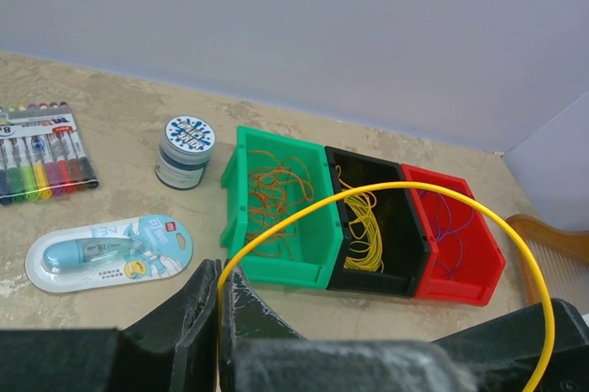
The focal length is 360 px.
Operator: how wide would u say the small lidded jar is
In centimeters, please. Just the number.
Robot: 6.2
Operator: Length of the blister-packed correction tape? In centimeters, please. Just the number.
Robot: 16.9
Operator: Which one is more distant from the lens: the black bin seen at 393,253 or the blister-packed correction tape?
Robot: black bin
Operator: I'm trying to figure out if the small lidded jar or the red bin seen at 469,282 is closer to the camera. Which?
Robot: small lidded jar
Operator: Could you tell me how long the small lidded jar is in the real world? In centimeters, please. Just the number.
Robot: 9.1
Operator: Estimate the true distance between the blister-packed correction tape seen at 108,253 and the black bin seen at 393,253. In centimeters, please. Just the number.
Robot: 35.8
